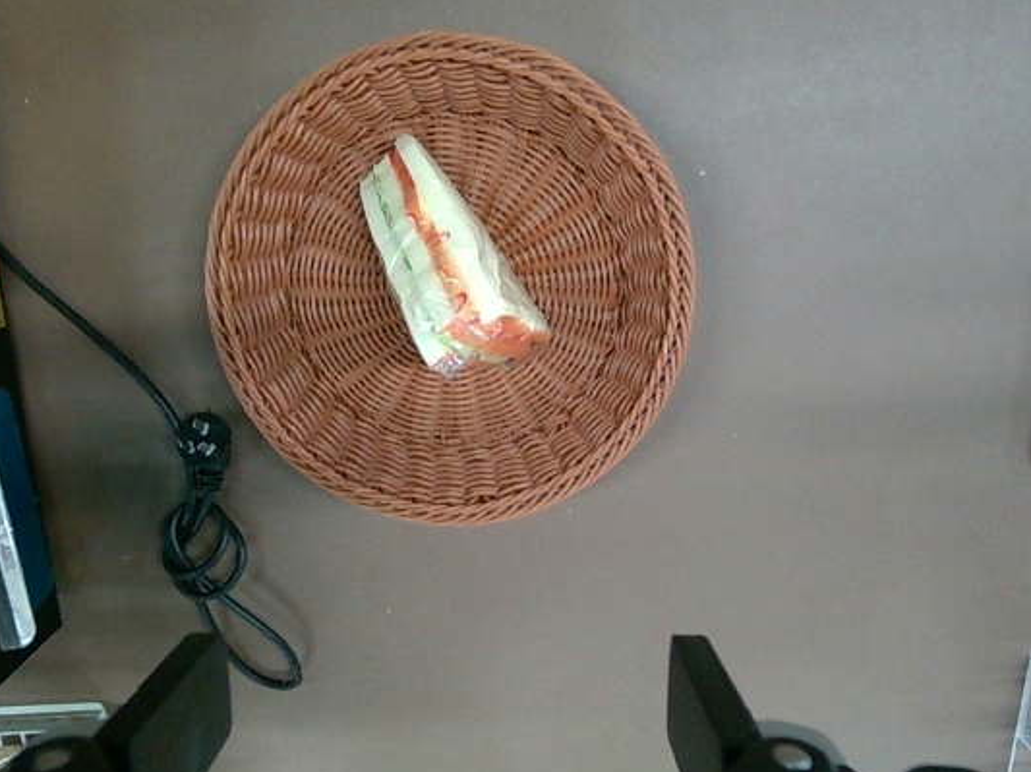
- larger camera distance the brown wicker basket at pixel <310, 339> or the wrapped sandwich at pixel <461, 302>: The brown wicker basket.
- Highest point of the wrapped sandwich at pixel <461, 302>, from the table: 13 centimetres.
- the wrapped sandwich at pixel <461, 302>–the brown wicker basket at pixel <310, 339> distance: 16 centimetres.
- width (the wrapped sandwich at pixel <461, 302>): 6 centimetres.
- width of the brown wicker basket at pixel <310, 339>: 29 centimetres.
